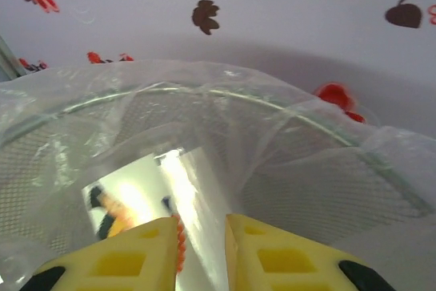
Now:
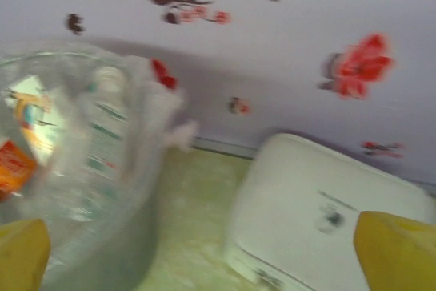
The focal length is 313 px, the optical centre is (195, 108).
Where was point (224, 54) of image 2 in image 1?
out of view
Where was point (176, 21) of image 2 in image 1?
[421, 22]
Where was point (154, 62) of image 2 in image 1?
[332, 87]
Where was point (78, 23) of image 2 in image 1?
[213, 16]
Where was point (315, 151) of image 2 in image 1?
out of view
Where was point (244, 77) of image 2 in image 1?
out of view
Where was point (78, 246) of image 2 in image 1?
out of view
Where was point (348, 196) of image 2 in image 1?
out of view
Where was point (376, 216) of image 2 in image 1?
on the gripper
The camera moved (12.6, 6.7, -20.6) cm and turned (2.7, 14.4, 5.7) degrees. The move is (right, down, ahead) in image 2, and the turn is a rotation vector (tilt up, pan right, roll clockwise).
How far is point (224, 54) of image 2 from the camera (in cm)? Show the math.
In image 1: out of view, so can't triangulate
Depth by eye ≈ 49.4 cm
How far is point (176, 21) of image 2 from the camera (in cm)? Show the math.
In image 1: (421, 22)
Lens distortion: small
With the camera's turn undone = (421, 22) rotated by (-2.7, -14.4, -5.7) degrees = (309, 32)
Parallax in x = 309 - 176 = 133 px
Pixels from centre = 309 - 195 = 114 px
Depth = (focal length · move right - pixels from centre · move ahead) / parallax = (313 · 12.6 - 114 · (-20.6)) / 133 = (3943.8 - (-2348.4)) / 133 = 6292.2 / 133 = 47.3 cm
